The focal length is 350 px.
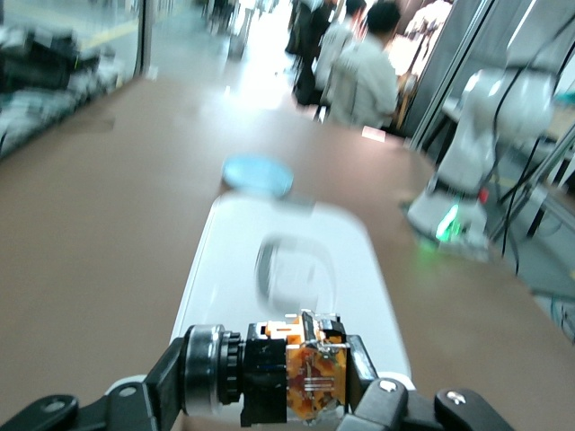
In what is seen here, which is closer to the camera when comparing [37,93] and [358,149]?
[37,93]

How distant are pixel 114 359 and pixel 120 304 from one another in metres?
0.088

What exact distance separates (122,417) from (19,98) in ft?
3.553

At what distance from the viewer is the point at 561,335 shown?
730mm

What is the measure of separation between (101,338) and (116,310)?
47mm

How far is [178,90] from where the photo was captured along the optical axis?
131.9 cm

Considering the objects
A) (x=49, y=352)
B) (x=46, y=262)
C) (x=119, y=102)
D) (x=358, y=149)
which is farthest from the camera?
(x=358, y=149)

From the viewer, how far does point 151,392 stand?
11.5cm

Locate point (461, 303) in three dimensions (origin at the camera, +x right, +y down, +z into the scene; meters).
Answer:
(0.359, 0.176, 0.727)

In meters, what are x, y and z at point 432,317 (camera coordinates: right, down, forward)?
(0.273, 0.188, 0.665)

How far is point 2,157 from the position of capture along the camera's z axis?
2.282 feet

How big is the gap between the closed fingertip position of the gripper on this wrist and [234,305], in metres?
0.221

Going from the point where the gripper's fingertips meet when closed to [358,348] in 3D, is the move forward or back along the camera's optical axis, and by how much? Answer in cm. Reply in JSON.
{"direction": "back", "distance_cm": 2.4}

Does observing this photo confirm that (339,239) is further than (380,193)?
No

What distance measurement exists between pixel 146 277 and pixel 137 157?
15.73 inches

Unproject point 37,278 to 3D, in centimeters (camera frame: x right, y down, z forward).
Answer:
(-36.6, 8.6, 49.9)

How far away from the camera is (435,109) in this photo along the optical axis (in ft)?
5.037

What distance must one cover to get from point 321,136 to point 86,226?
0.932 metres

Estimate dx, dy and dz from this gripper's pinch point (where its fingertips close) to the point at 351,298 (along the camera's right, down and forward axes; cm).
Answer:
(8.8, 3.8, 27.5)

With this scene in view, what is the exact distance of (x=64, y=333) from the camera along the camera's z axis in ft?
1.465

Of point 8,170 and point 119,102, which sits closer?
point 8,170

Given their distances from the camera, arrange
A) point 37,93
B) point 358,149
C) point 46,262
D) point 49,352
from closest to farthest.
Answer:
point 49,352, point 46,262, point 37,93, point 358,149

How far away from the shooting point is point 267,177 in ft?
3.003

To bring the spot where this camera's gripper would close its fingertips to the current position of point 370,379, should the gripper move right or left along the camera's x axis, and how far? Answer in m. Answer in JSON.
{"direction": "right", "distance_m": 0.038}

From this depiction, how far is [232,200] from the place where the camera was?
53.9cm

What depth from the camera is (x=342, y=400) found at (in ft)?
0.448

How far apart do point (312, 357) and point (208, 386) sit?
40 mm
